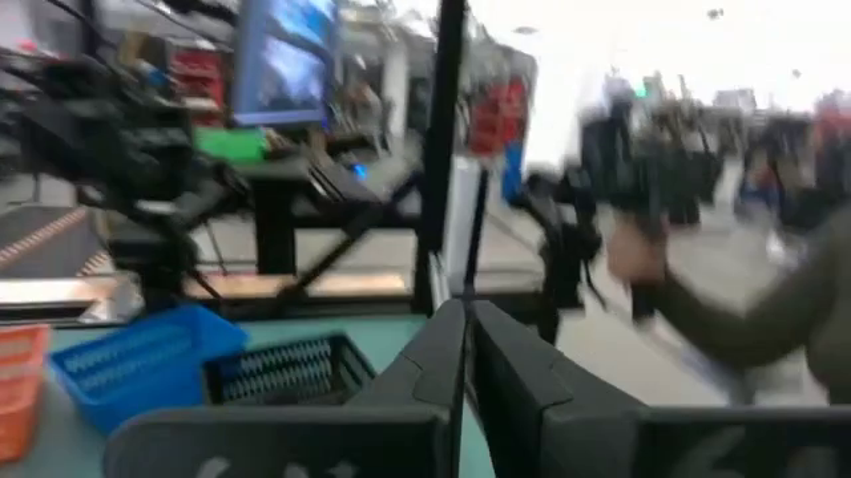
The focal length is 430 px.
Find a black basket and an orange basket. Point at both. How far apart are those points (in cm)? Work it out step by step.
Black basket: pixel (314, 371), depth ≈ 48.1 cm
Orange basket: pixel (21, 339), depth ≈ 44.5 cm
Offset in the image plane ≈ 29.9 cm
Depth offset = 48.1 - 44.5 = 3.6 cm
Distance = sqrt(offset in the image plane^2 + depth offset^2) = sqrt(29.9^2 + 3.6^2) = 30.1 cm
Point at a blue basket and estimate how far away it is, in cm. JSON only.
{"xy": [128, 373], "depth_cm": 47.0}
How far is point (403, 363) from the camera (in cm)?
7.1
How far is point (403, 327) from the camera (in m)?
0.61
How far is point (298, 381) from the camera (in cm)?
47.4
